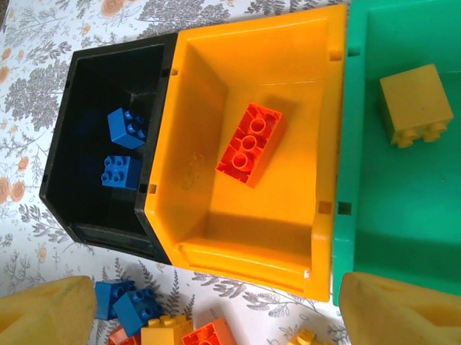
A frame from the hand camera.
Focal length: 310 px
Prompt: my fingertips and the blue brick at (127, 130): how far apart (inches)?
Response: 9.3

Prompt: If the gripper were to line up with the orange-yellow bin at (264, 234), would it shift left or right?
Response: right

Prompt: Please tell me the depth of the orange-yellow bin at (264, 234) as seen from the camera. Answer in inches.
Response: 9.7

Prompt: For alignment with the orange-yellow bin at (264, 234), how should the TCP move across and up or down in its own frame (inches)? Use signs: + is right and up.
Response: (1.6, -3.1)

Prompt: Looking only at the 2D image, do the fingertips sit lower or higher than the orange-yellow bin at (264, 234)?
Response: lower

